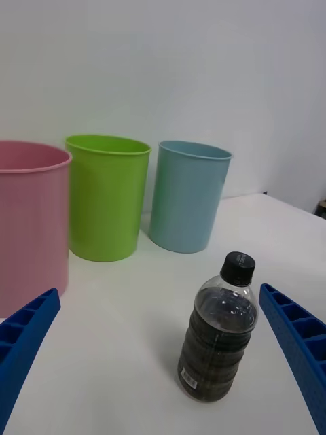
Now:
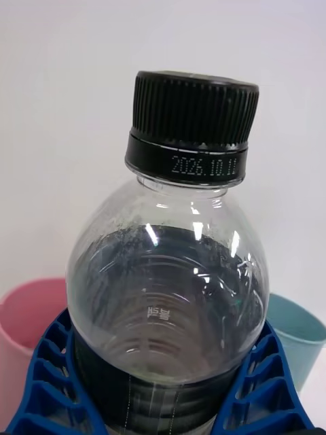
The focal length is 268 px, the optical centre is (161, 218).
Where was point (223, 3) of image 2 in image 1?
out of view
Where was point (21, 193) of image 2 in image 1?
out of view
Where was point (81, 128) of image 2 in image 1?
out of view
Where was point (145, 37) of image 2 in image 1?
out of view
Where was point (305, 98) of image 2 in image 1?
out of view
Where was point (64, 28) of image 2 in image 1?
out of view
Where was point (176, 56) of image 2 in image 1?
out of view
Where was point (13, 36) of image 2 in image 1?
out of view
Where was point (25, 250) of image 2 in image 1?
out of view
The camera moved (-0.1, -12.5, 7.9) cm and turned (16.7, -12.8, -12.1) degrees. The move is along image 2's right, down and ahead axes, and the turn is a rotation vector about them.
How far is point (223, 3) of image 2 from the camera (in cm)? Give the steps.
Same point in image 1: out of view, so can't triangulate
Depth: about 45.1 cm
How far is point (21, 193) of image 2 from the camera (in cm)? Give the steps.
Same point in image 1: out of view, so can't triangulate
Depth: about 46.9 cm
